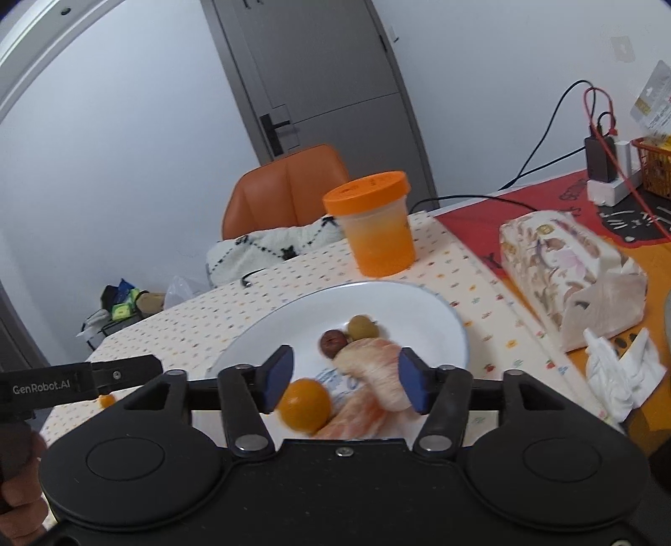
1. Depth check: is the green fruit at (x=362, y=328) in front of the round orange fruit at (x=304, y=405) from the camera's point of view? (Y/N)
N.
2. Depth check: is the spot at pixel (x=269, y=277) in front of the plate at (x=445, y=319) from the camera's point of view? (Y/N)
N.
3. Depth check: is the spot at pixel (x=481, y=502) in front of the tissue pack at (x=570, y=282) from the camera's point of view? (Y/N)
Y.
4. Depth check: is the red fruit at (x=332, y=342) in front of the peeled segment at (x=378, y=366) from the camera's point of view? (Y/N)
N.
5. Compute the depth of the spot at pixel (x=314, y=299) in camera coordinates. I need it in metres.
I'd estimate 0.306 metres.
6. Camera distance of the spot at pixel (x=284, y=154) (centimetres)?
I'd estimate 157.8 centimetres.
